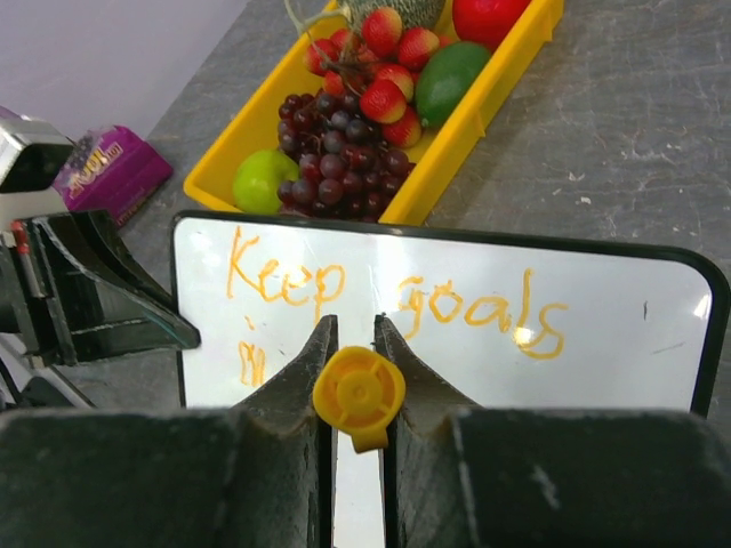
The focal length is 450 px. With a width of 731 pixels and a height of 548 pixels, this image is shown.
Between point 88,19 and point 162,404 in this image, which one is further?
point 88,19

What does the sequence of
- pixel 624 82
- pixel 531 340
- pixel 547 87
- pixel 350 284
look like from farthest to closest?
pixel 547 87 > pixel 624 82 > pixel 350 284 > pixel 531 340

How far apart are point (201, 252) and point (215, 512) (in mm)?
269

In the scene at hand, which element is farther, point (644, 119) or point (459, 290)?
point (644, 119)

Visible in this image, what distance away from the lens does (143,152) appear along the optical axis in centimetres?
54.0

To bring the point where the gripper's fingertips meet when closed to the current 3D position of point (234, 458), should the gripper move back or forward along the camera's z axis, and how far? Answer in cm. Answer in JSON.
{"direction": "back", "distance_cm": 11.2}

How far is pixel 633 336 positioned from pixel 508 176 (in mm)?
232

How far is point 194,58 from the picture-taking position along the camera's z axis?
0.731 meters

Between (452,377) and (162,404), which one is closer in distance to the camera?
(452,377)

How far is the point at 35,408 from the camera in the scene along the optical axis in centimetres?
46.3

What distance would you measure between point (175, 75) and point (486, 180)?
1.930 ft

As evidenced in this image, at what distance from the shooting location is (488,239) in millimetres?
203

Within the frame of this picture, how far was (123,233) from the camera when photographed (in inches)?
22.40

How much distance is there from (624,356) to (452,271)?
8.1 cm

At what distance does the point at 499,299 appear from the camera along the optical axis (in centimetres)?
20.5

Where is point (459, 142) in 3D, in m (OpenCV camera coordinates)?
(0.082, -0.112, 0.378)

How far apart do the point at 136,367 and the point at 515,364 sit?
1.299ft

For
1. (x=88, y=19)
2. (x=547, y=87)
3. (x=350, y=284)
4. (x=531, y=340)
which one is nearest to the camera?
(x=531, y=340)

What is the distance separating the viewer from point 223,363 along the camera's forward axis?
11.52 inches

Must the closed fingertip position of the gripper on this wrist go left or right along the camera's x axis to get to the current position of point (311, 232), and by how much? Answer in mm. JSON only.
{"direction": "left", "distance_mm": 26}

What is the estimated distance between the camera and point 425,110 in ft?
1.306

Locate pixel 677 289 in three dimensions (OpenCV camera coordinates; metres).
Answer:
(0.123, 0.006, 0.173)

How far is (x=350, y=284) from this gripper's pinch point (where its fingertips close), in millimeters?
91

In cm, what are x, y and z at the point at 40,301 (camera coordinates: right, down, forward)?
(-20.6, 1.7, 28.1)

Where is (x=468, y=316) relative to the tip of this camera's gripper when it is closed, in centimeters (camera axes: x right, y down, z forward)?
(5.2, 0.2, 6.3)

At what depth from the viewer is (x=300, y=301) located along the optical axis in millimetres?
256

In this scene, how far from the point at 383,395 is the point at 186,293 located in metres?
0.246
